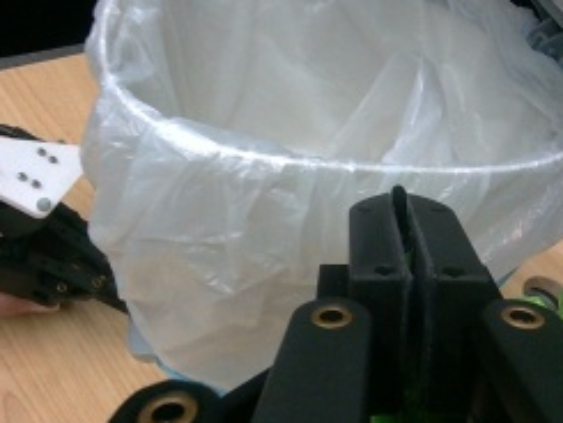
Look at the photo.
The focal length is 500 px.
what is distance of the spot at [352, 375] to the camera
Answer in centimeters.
Somewhere near 6.0 cm.
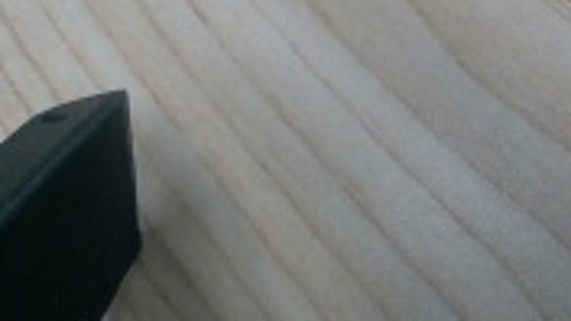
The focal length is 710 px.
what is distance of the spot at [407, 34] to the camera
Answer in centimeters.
Somewhere near 11.6 cm.
